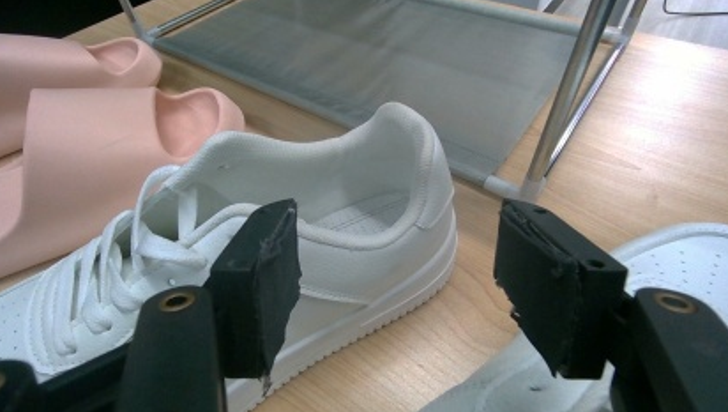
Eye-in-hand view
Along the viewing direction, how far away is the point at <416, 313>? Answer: 223 mm.
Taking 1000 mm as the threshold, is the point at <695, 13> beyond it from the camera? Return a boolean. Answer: True
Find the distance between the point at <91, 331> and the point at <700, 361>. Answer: 188 mm.
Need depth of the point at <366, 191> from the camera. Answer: 235 mm.
